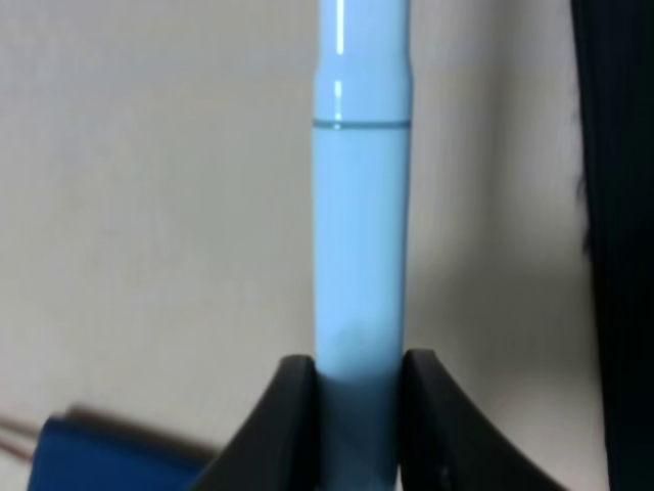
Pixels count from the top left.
Checking the notebook at pixel [91, 459] against the pen at pixel [360, 206], the farther from the camera turns out to be the notebook.
Of pixel [99, 287] and pixel [374, 304], the one nearer the lens is pixel [374, 304].
The distance from the camera to pixel [112, 135] is 17.8 cm.
The range from the camera to pixel [157, 74] is 17.3 cm.
